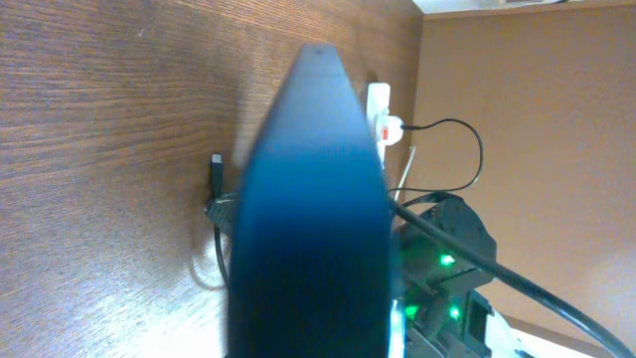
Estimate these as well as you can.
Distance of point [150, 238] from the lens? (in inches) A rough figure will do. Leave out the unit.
9
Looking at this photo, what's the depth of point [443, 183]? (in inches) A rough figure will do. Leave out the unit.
37
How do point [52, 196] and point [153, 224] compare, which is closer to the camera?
point [52, 196]
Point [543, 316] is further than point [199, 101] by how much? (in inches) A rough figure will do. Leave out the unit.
25
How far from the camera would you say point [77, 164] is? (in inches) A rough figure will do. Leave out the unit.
7
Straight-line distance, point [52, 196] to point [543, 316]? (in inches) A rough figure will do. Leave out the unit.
44
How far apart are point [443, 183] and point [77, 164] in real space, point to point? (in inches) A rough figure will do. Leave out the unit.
36
